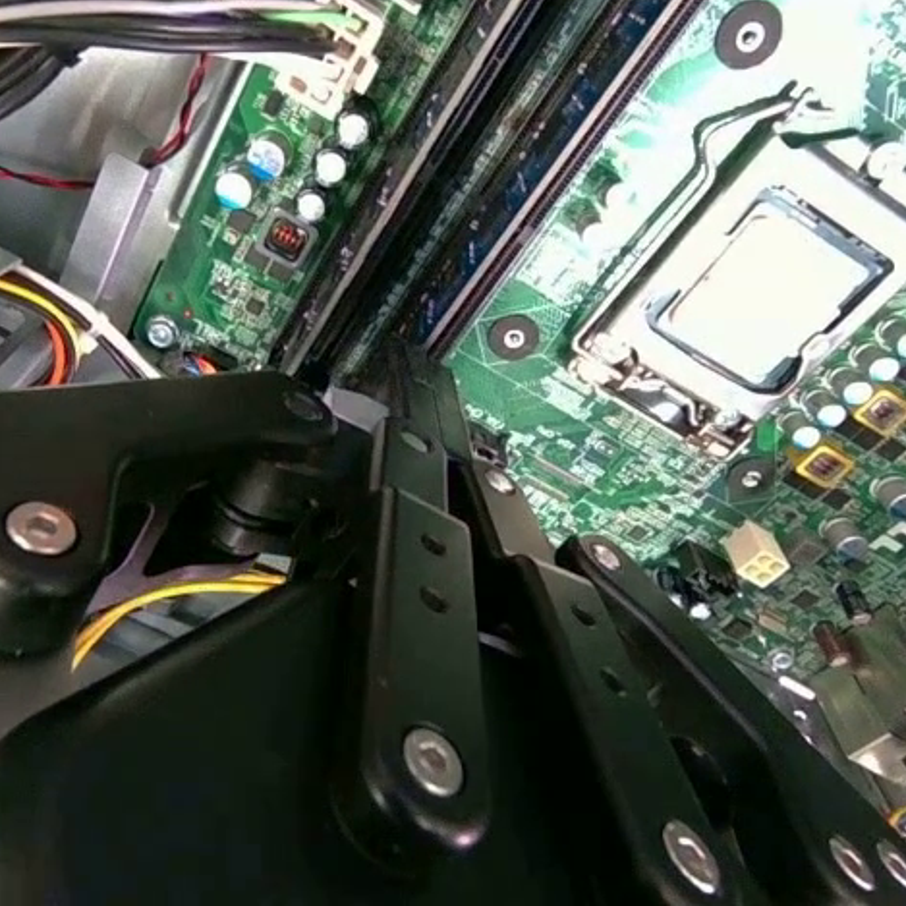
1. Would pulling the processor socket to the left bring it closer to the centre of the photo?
yes
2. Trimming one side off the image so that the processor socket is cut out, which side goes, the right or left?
right
